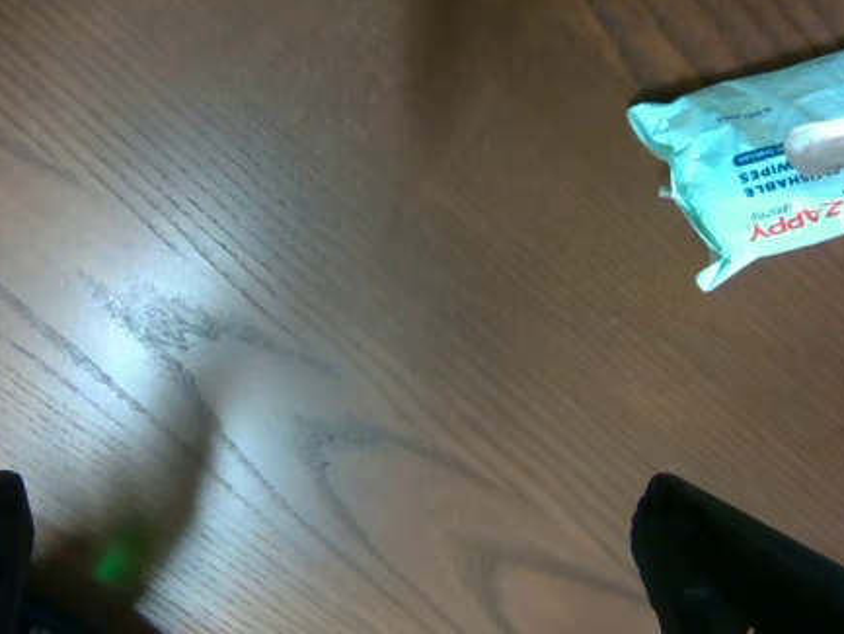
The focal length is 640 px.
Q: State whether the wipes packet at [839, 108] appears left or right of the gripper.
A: right
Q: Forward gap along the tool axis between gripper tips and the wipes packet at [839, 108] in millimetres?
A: about 175 mm
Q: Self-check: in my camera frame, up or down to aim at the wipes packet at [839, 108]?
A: up
